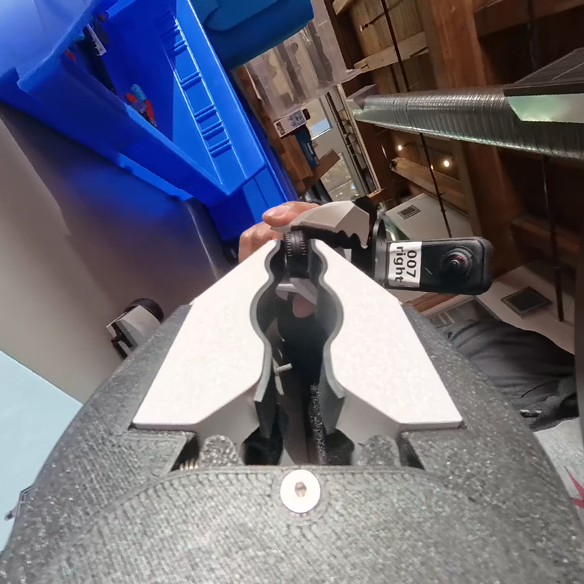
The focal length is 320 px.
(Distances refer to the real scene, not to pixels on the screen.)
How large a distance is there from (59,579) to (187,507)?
0.017 metres

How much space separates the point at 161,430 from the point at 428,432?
53 millimetres

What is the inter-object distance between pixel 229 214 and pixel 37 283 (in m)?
0.276

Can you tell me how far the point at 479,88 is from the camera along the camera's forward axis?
2601mm

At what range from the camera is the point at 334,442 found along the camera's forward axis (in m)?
0.350

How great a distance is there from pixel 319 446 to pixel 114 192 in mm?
324

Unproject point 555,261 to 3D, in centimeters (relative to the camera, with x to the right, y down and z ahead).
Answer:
(275.9, -32.9, 323.0)

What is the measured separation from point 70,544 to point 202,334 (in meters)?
0.046

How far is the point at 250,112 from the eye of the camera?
0.592 metres

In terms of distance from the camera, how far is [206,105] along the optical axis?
35.3 cm

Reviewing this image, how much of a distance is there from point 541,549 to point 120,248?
0.241 m

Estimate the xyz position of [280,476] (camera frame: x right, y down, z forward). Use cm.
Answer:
(-0.2, 3.0, 5.4)

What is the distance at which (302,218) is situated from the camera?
0.152m

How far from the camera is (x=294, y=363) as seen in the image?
39.5 centimetres

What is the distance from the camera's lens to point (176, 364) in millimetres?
78

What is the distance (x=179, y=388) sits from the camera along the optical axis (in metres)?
0.073

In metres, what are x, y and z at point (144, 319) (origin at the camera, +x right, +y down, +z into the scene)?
(-0.082, 0.014, 0.179)

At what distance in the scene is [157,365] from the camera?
0.256 feet
